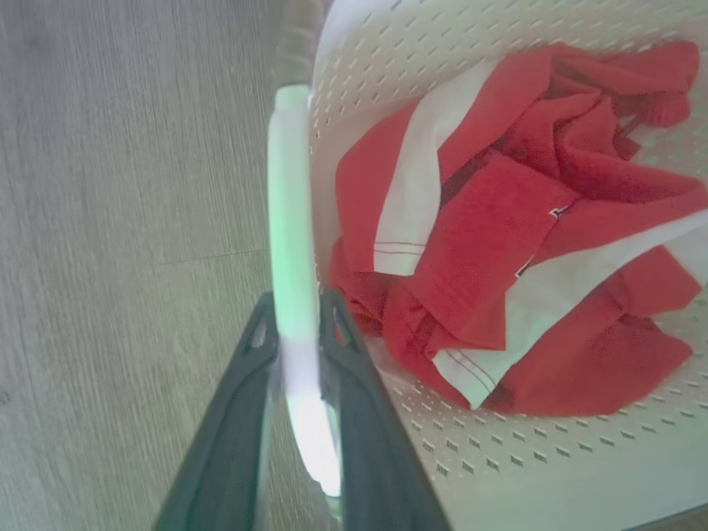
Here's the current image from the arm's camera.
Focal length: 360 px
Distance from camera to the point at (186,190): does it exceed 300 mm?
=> No.
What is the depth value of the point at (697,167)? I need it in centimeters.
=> 22.6 cm.
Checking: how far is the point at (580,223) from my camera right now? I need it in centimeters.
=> 17.7 cm.
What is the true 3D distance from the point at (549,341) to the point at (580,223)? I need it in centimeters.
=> 6.5 cm.
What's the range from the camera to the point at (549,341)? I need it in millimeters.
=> 203 mm.
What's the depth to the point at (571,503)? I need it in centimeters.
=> 16.2 cm.
